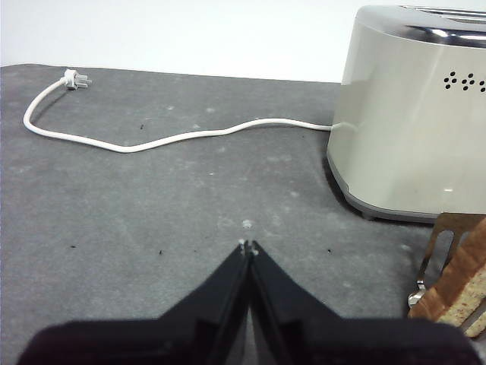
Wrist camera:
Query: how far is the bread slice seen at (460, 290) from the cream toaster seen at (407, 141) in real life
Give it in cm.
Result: 12.9 cm
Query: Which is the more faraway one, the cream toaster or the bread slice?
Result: the cream toaster
